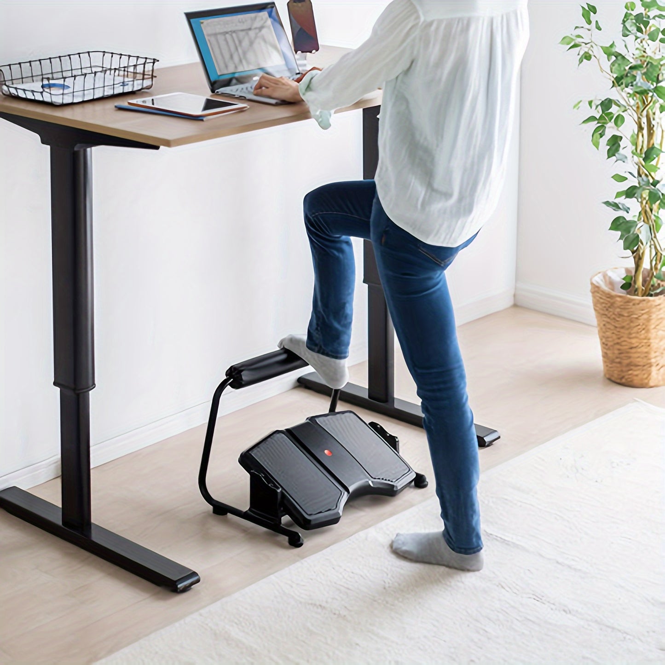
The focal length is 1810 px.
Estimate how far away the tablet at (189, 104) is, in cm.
375.5
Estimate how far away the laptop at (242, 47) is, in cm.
419.1
